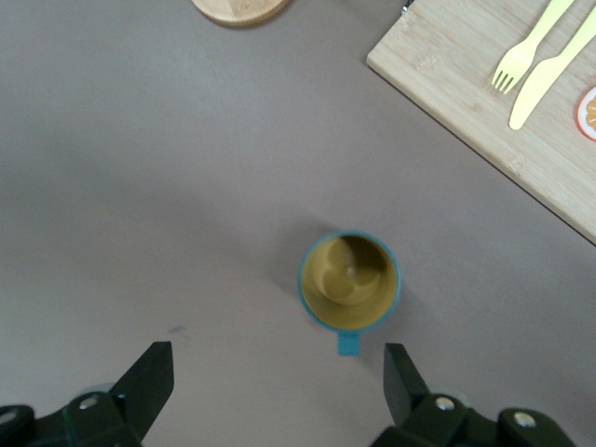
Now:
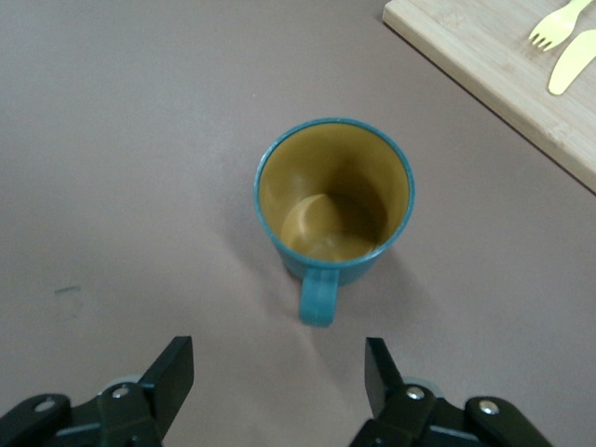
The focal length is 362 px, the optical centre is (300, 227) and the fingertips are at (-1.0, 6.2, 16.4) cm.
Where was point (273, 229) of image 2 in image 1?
[307, 293]
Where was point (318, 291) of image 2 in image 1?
[348, 342]
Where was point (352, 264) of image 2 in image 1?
[370, 325]
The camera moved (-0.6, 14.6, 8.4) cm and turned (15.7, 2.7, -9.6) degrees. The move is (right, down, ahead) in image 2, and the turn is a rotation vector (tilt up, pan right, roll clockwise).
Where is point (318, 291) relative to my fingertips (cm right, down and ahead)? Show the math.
Match in image 1: (348, 342)
Lens distortion: small
With the camera's turn undone = (348, 342) rotated by (-15.7, -2.7, 9.6) degrees = (305, 470)
Disparity in y = 470 − 291 = 179 px
Pixels from centre = 470 − 227 = 243 px
Depth = (focal length × move down − pixels from centre × move ahead) ÷ disparity = (362 × 14.6 − 243 × 8.4) ÷ 179 = (5285.2 − 2041.2) ÷ 179 = 3244 ÷ 179 = 18.1 cm
Right of the camera = (x − centre x) × depth ÷ focal length = (318 − 300) × 18.1 ÷ 362 = 0.9 cm
Down from the camera = (y − centre y) × depth ÷ focal length = (291 − 227) × 18.1 ÷ 362 = 3.2 cm
From the fingertips = (right, down, depth) − fingertips = (0.9, 3.2, 18.1) − (-1.0, 6.2, 16.4) = (1.9, -3.0, 1.7) cm
Between the fingers? no
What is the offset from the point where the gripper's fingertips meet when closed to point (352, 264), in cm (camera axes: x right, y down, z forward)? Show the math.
Match in image 1: (370, 325)
Lens distortion: small
With the camera's turn undone = (370, 325) rotated by (-15.7, -2.7, 9.6) degrees = (332, 452)
Disparity in y = 452 − 264 = 188 px
Pixels from centre = 452 − 227 = 225 px
Depth = (focal length × move down − pixels from centre × move ahead) ÷ disparity = (362 × 14.6 − 225 × 8.4) ÷ 188 = (5285.2 − 1890) ÷ 188 = 3395.2 ÷ 188 = 18.1 cm
Right of the camera = (x − centre x) × depth ÷ focal length = (352 − 300) × 18.1 ÷ 362 = 2.6 cm
Down from the camera = (y − centre y) × depth ÷ focal length = (264 − 227) × 18.1 ÷ 362 = 1.9 cm
From the fingertips = (right, down, depth) − fingertips = (2.6, 1.9, 18.1) − (-1.0, 6.2, 16.4) = (3.6, -4.3, 1.7) cm
Between the fingers? no
